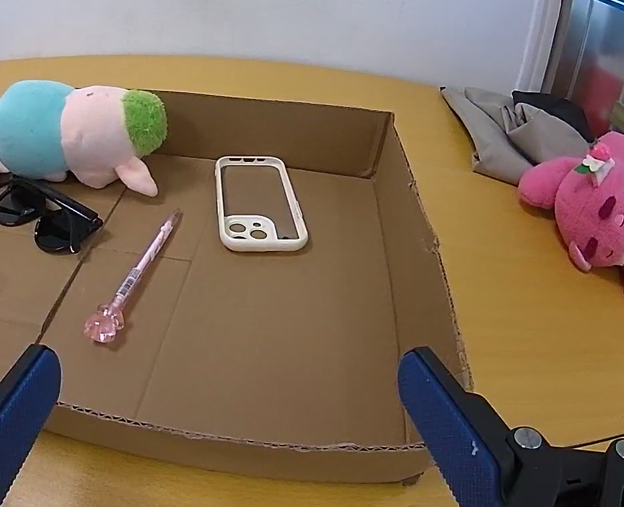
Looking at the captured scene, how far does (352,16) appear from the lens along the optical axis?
743 mm

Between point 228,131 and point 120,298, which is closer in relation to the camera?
point 120,298

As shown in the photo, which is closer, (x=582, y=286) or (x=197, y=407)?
(x=197, y=407)

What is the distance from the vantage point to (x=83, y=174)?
0.346 metres

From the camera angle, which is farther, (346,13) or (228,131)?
(346,13)

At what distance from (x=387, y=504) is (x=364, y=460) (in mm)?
72

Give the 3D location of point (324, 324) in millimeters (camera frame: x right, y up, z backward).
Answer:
(10, -52, -299)

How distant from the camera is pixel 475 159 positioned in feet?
1.815

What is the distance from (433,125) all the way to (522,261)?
0.326 m

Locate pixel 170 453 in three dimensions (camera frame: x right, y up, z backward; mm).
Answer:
(-66, -102, -180)

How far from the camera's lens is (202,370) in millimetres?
252

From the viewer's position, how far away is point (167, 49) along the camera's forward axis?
76.9 centimetres

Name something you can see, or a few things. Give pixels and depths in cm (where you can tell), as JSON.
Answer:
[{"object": "cardboard box", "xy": [409, 196], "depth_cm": 32.3}, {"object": "pink plush toy", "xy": [600, 209]}]

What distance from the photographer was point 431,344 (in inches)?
9.30

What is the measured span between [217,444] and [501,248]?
14.62 inches

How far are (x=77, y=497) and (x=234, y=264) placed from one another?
0.212 meters

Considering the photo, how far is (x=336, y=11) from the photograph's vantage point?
735mm

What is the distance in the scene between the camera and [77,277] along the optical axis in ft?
0.936
